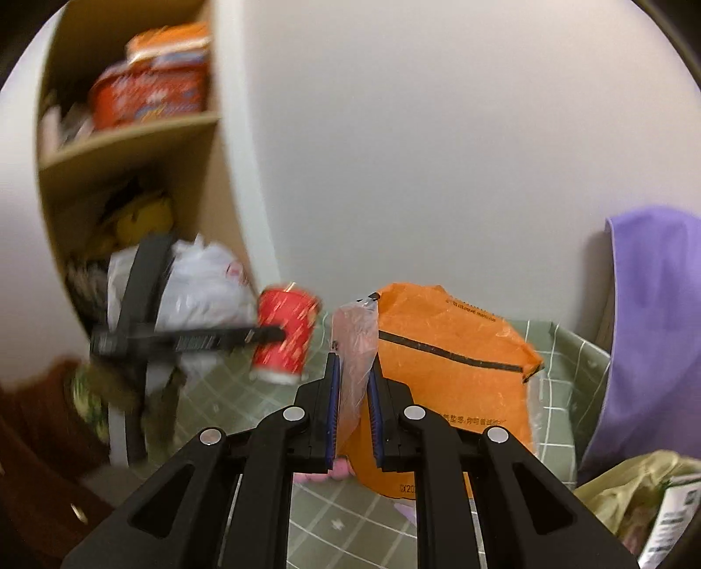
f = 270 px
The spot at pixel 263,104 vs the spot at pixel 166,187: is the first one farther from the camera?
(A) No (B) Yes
A
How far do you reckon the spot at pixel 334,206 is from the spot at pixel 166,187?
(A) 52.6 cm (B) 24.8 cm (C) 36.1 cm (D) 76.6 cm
A
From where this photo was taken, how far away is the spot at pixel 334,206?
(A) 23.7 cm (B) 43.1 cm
B
